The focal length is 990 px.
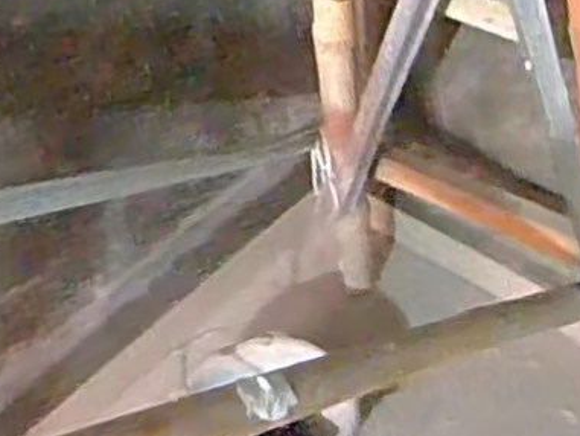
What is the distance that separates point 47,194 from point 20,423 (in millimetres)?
382

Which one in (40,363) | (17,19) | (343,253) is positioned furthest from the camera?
(343,253)

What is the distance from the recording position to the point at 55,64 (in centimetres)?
156.8

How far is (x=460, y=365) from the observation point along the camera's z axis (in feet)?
5.52

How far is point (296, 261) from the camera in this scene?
6.319 ft

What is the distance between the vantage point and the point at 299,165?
6.060 ft

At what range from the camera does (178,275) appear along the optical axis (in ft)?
5.97

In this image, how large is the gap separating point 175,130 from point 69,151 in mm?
189

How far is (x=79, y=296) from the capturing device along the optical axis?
1713 mm

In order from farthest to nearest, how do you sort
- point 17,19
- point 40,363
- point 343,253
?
point 343,253 > point 40,363 > point 17,19

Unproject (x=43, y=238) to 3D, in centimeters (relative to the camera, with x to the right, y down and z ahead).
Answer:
(-40.0, 3.4, 165.0)

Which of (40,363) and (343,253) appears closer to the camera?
(40,363)

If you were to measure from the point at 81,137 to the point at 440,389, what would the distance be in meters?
0.73

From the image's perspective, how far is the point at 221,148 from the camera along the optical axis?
177.5 centimetres

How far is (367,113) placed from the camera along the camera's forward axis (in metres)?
1.59

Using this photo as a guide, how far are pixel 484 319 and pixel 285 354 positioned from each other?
344mm

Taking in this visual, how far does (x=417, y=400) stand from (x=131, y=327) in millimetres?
527

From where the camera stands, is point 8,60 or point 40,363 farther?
point 40,363

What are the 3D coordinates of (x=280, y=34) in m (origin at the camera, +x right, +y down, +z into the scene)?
(-0.015, -0.316, 1.721)

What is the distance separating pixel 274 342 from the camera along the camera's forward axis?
66.10 inches

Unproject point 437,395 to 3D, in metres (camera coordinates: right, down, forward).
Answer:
(0.254, 0.305, 1.689)

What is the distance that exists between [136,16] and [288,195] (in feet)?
1.48
